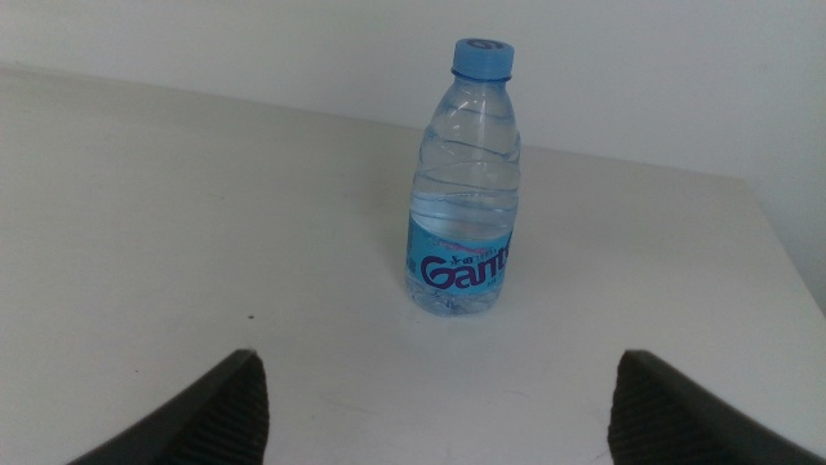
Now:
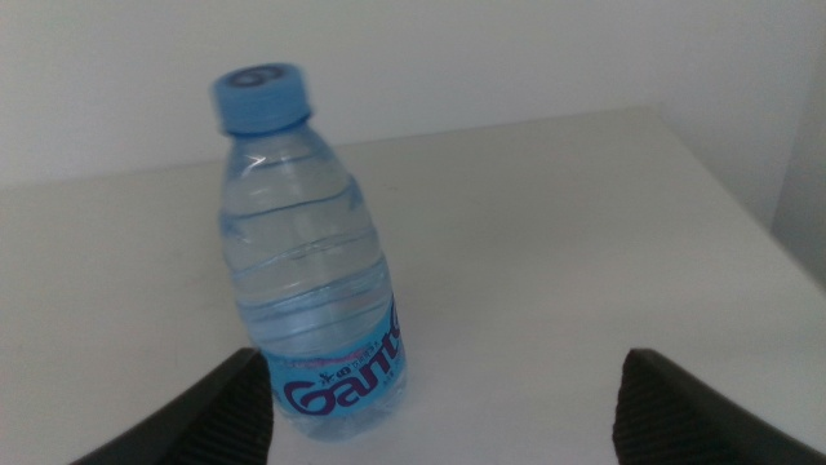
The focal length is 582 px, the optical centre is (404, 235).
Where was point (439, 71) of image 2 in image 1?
[580, 97]
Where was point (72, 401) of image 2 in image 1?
[259, 241]
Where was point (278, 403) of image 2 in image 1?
[410, 274]
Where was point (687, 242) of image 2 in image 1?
[747, 278]
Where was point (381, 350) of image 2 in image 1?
[495, 257]
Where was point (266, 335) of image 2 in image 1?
[427, 211]
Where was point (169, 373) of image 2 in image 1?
[327, 245]
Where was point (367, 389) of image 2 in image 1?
[476, 281]
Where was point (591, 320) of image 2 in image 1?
[650, 304]
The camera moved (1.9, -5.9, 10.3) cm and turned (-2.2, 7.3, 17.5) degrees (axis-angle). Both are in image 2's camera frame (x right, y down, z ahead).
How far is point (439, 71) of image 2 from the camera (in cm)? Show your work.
In image 1: (580, 97)
Lens distortion: small
Without the rotation = (580, 97) rotated by (2.2, -7.3, -17.5) degrees = (453, 42)
Parallax in y = 42 - 71 = -29 px
Pixels from centre = 42 - 235 = -193 px
Depth = (focal length * move down - pixels from centre * move ahead) / parallax = (582 * (-5.9) - (-193) * 10.3) / (-29) = (-3433.8 - (-1987.9)) / (-29) = -1445.9 / (-29) = 49.9 cm
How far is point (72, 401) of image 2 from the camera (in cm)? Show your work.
In image 1: (259, 241)
Lens distortion: small
Without the rotation = (259, 241) rotated by (2.2, -7.3, -17.5) degrees = (184, 275)
Parallax in y = 275 - 401 = -126 px
Pixels from centre = 275 - 235 = 40 px
Depth = (focal length * move down - pixels from centre * move ahead) / parallax = (582 * (-5.9) - 40 * 10.3) / (-126) = (-3433.8 - 412) / (-126) = -3845.8 / (-126) = 30.5 cm
